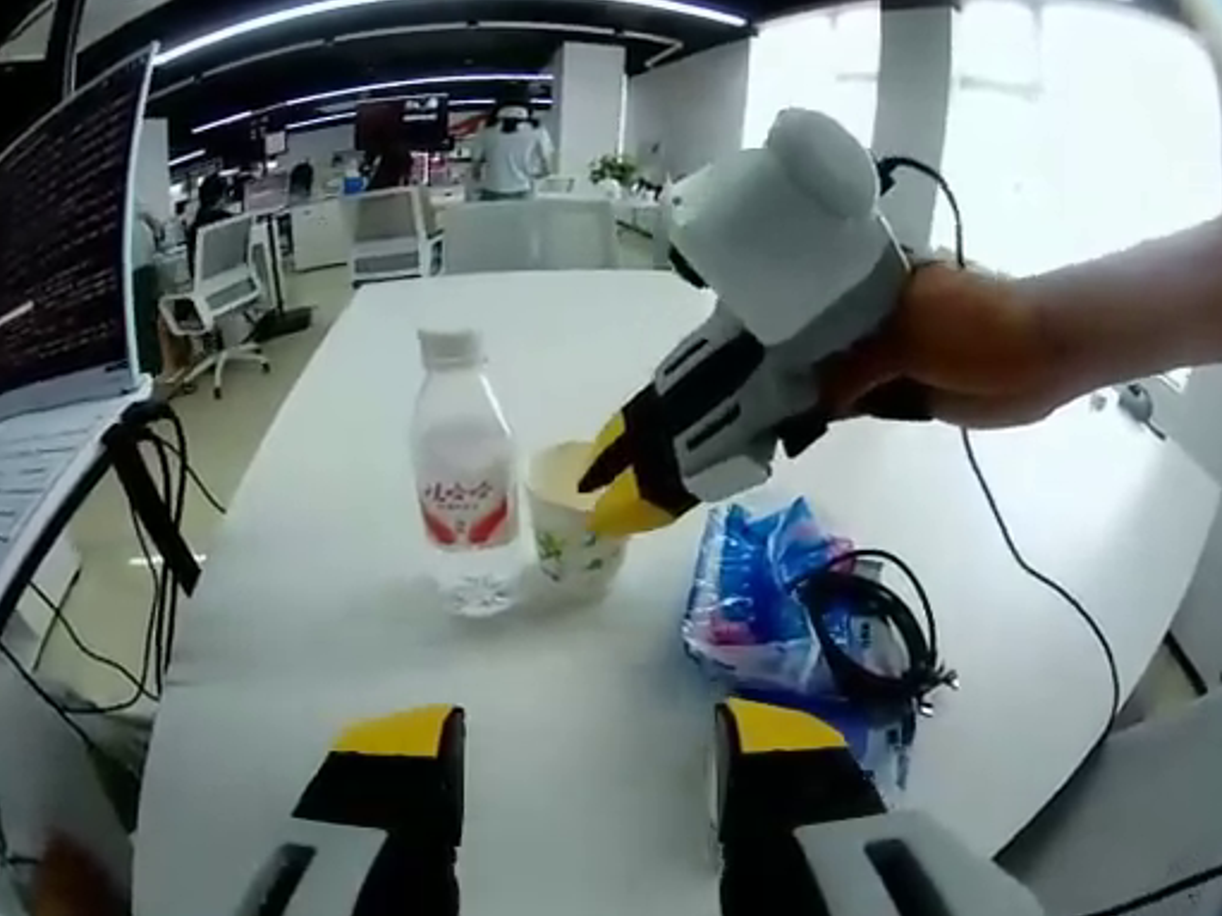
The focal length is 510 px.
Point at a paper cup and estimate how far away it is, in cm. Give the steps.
Position in the image: (579, 563)
Edges: (563, 443), (585, 589)
Apparent size = sqrt((585 - 563)**2 + (589 - 443)**2) = 148 px
Physical size ~ 9.1 cm
Distance = focal length * physical size / apparent size = 510 * 9.1 / 148 = 31.4 cm
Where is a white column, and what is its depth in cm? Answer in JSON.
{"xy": [589, 72], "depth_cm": 423.3}
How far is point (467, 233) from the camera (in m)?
1.062
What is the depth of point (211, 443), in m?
1.846
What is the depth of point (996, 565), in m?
0.351
